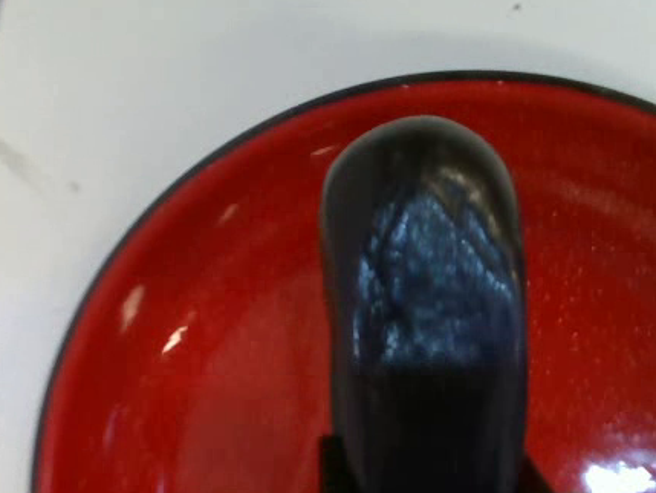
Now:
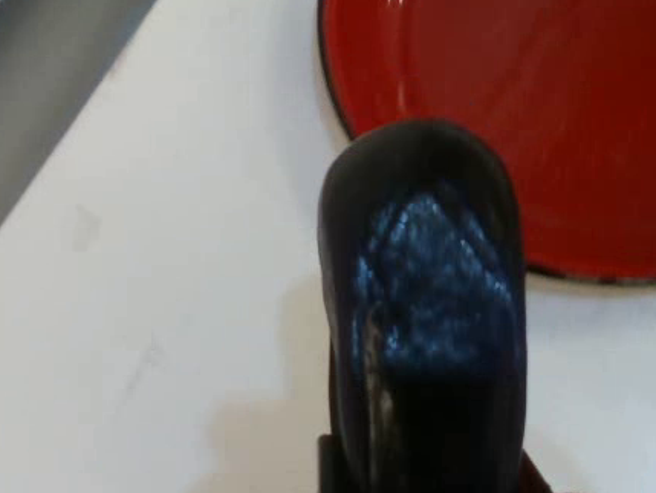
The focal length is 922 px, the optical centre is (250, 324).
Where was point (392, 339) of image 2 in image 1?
moved
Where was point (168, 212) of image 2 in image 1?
out of view
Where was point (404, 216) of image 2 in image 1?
moved
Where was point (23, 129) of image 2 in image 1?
out of view
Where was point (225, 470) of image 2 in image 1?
out of view
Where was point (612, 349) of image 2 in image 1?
out of view
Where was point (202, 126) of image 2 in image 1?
out of view
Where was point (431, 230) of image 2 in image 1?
moved
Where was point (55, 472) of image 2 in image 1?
out of view
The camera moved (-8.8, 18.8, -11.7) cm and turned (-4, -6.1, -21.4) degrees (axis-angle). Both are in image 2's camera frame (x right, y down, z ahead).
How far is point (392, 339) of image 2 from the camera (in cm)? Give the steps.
Same point in image 1: it moved, so can't triangulate
Depth ≈ 15.2 cm
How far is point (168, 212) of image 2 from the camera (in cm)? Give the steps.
Same point in image 1: out of view, so can't triangulate
Depth ≈ 44.1 cm
